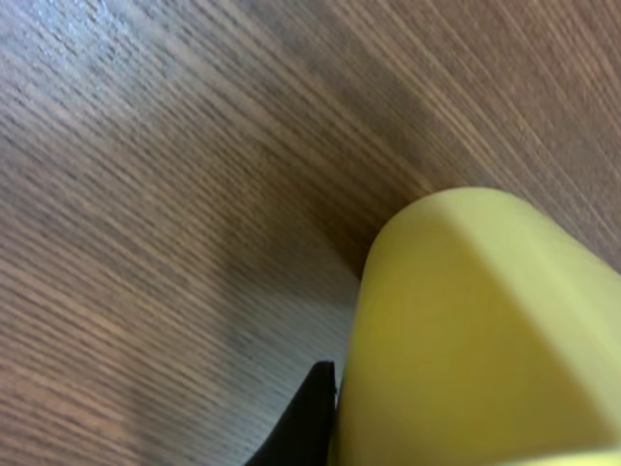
At what distance from the camera does the surface at (109,427) appear, in cm?
=> 12.8 cm
How far does the surface at (221,381) lie from the point of view of this shot, in cm?
=> 13.1 cm
depth from camera for the surface at (154,78)
[cm]
=> 10.3 cm
Straight-line distance, the surface at (334,303) to the surface at (333,260), in cm?
=> 1.4 cm
Q: distance between the surface at (109,427) and the surface at (221,381), in cm?
=> 3.4 cm
Quick sanity check: the surface at (243,193) more than 7.1 cm out from the camera? (yes/no)
=> yes
How far does the surface at (65,439) sit from the surface at (154,78), in cm?
=> 10.4 cm
